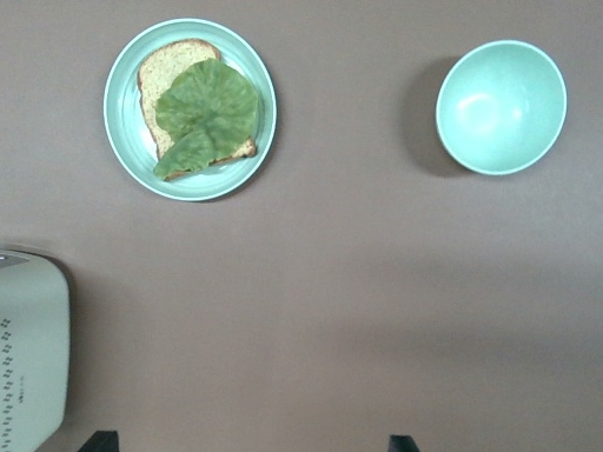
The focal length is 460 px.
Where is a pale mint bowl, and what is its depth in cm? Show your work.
Pixel: (502, 106)
Endpoints: (444, 79), (558, 136)
Apparent span = √((558 - 444)² + (136 - 79)²) = 127 px
True span ≈ 13.6 cm
Distance = focal length × true span / apparent span = 460 × 13.6 / 127 = 49.3 cm
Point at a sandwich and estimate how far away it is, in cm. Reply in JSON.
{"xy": [192, 113], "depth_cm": 51.3}
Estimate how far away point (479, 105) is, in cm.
52.3
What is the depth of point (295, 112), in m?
0.541
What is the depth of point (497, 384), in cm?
59.2
